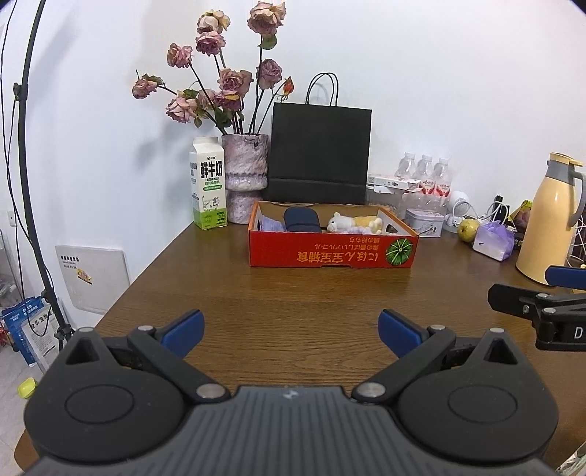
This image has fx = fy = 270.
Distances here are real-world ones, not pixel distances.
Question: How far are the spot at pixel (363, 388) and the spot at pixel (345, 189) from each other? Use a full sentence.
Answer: A straight line from the spot at pixel (363, 388) to the spot at pixel (345, 189) would be 66.4 centimeters long.

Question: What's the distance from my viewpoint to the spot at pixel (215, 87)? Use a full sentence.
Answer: The depth of the spot at pixel (215, 87) is 68.9 centimeters.

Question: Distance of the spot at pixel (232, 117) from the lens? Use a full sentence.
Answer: The camera sees the spot at pixel (232, 117) at a depth of 61.3 centimeters.

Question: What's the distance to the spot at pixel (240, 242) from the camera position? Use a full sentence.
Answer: The spot at pixel (240, 242) sits 61.1 centimeters from the camera.

